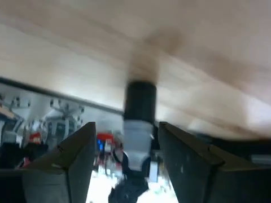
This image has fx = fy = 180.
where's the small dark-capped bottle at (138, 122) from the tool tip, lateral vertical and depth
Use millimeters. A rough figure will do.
right: 3 mm; up: 9 mm; back: 4 mm
